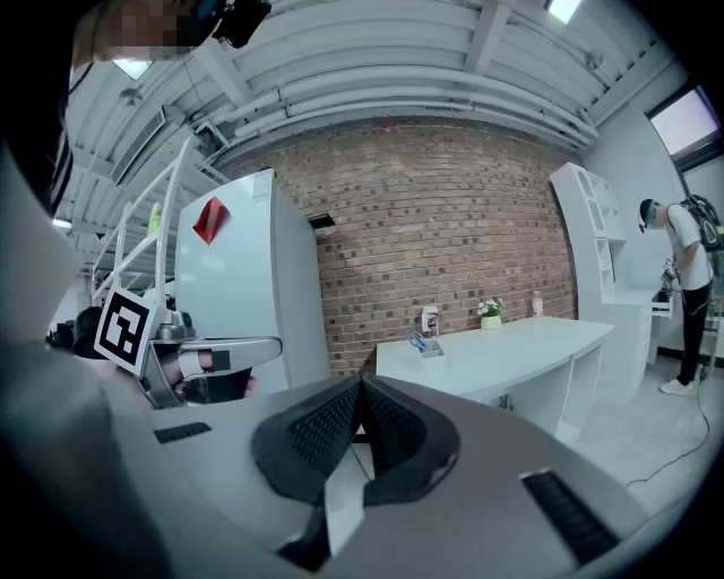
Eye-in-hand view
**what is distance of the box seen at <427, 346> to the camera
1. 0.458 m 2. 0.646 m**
2

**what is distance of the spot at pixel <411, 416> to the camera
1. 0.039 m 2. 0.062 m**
2

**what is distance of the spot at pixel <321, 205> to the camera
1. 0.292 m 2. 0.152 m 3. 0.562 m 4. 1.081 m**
4

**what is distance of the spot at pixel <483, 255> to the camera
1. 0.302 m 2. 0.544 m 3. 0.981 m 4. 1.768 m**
3

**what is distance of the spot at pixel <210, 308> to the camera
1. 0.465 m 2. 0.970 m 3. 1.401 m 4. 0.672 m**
1

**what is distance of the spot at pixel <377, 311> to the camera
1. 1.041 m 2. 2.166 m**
1

